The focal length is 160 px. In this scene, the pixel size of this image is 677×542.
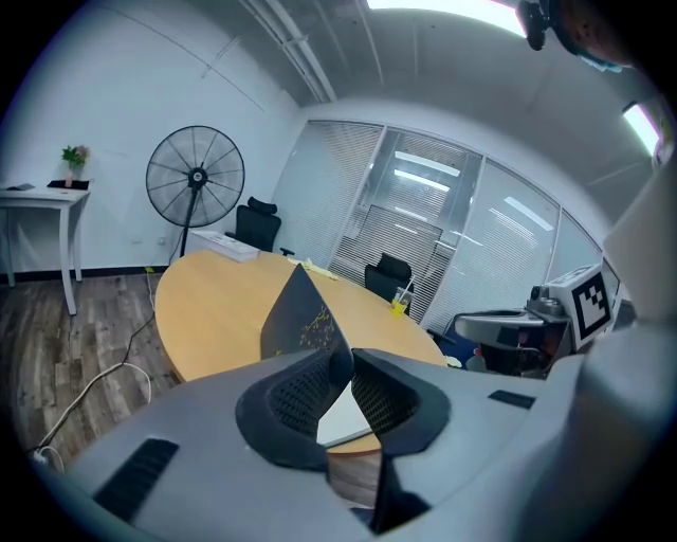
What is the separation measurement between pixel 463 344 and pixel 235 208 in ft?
8.92

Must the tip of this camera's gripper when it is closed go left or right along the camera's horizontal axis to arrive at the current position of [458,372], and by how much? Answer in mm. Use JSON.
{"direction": "right", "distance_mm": 51}

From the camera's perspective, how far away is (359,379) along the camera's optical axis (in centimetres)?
9.1

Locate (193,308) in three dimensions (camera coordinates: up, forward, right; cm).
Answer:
(-7.3, 23.2, -27.3)

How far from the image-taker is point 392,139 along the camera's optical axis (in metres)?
1.40

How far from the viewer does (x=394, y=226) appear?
1461 millimetres

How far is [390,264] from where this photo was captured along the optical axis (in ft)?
4.21

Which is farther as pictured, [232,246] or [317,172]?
[317,172]

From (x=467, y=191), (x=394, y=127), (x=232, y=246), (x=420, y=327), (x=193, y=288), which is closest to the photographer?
(x=193, y=288)

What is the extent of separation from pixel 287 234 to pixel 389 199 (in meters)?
1.20

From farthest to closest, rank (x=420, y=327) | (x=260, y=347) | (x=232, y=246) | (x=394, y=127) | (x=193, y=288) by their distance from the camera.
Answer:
(x=394, y=127) > (x=420, y=327) > (x=232, y=246) > (x=193, y=288) > (x=260, y=347)

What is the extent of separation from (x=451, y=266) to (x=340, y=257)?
3.512ft

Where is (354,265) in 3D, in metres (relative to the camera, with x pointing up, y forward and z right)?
(0.047, 1.601, 0.158)

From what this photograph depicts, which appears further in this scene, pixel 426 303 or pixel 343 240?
pixel 343 240

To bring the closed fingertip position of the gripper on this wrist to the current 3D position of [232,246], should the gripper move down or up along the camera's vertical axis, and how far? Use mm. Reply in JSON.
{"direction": "up", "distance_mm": 149}

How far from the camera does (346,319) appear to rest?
482mm

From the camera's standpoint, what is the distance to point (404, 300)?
75.6 cm

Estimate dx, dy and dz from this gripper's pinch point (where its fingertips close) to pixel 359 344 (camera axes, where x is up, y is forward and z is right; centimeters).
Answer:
(-13.0, 25.9, 4.1)

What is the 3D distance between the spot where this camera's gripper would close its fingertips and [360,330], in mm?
360

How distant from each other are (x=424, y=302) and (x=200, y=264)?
1.61 meters

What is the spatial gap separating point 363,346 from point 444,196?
158.8cm

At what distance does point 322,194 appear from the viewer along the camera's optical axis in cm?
165.0

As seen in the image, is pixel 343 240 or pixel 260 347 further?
pixel 343 240

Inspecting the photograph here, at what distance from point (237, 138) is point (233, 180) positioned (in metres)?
0.81

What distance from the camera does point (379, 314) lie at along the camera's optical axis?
64.0cm

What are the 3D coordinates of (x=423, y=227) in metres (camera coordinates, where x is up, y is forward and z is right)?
(0.401, 1.369, 0.791)

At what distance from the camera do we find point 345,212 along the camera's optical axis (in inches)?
61.79
